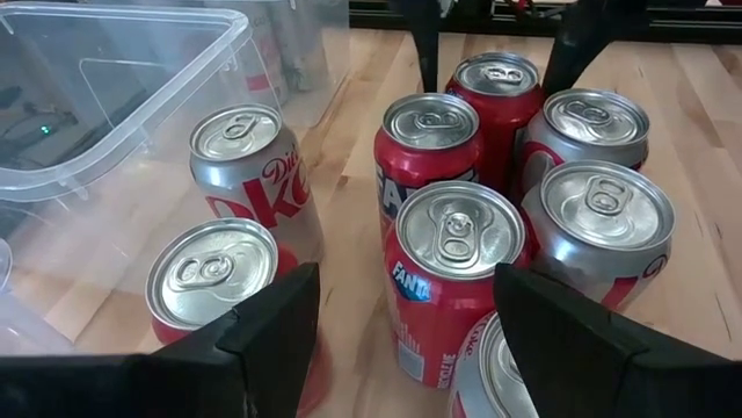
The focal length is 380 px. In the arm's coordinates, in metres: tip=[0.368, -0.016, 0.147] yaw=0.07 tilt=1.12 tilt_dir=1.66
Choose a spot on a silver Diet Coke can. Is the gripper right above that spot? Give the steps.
Silver Diet Coke can: pixel (490, 395)
Where the gripper would land: below the image
Gap right in the image ≈ 0.024 m
Gap up in the image ≈ -0.023 m (measured parallel to the ground, though from here the point appears above the landing spot)
Image right, in the arm's axes = (cos(yaw), sin(yaw)) = (cos(0.07), sin(0.07)) = (0.998, 0.070)
Image up, in the arm's axes = (-sin(yaw), cos(yaw)) = (-0.070, 0.998)
Move = gap right × image right + gap up × image up = 0.024 × (0.998, 0.070) + (-0.023) × (-0.070, 0.998) = (0.026, -0.021) m
New position = tip + move = (0.368, -0.016) + (0.026, -0.021) = (0.394, -0.037) m
Length of the move = √(0.026² + (-0.021)²) = 0.033 m
Lined up (within 0.02 m)? 0.033 ≥ 0.02, so no
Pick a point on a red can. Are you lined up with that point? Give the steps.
Red can: pixel (493, 81)
Where the gripper would land: below the image
Gap right in the image ≈ 0.062 m
Gap up in the image ≈ 0.158 m
Image right, in the arm's axes = (cos(yaw), sin(yaw)) = (cos(0.07), sin(0.07)) = (0.998, 0.070)
Image up, in the arm's axes = (-sin(yaw), cos(yaw)) = (-0.070, 0.998)
Move = gap right × image right + gap up × image up = 0.062 × (0.998, 0.070) + 0.158 × (-0.070, 0.998) = (0.051, 0.162) m
New position = tip + move = (0.368, -0.016) + (0.051, 0.162) = (0.419, 0.146) m
Length of the move = √(0.051² + 0.162²) = 0.170 m
Lined up (within 0.02 m)? 0.170 ≥ 0.02, so no
